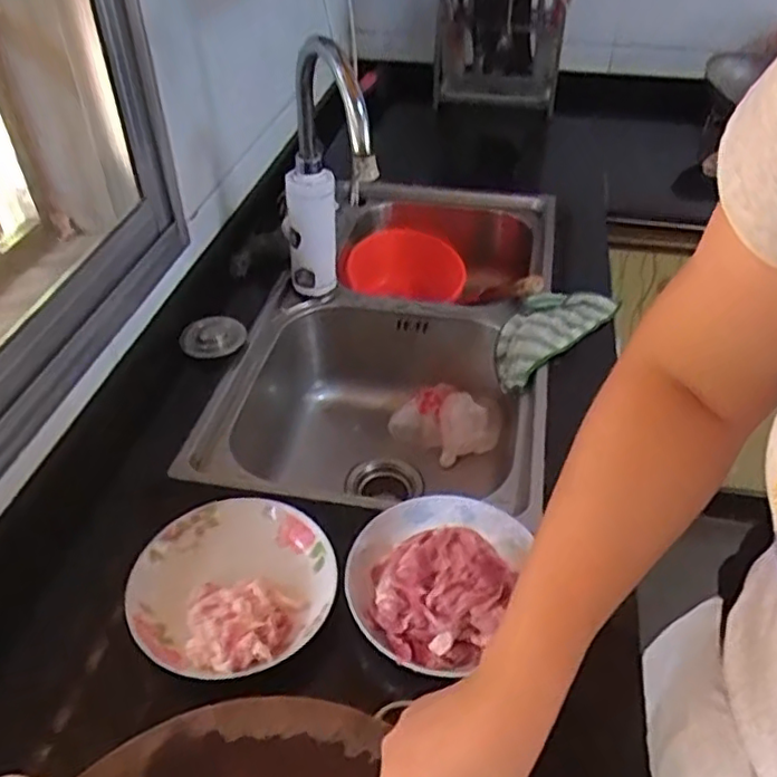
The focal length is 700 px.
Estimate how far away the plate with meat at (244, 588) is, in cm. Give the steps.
Endpoints: (126, 585), (338, 585)
Actual span ≈ 18.7 cm
Span in pixels = 338 − 126 = 212 px
Depth = focal length × actual span / span in pixels = 700 × 18.7 / 212 = 61.7 cm
